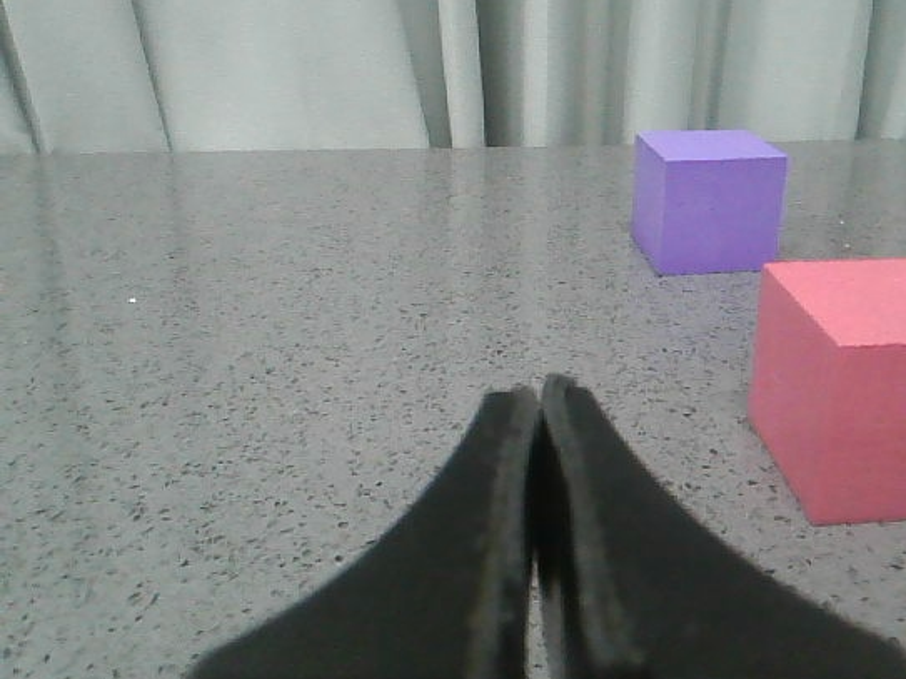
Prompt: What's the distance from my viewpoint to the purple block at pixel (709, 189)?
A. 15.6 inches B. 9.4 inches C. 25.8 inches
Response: A

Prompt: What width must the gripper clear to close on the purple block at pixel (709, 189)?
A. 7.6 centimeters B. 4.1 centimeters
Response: A

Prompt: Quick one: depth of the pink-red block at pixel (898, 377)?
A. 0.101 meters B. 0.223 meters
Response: B

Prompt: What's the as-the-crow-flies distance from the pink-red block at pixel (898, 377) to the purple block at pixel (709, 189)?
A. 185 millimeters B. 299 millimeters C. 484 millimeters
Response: A

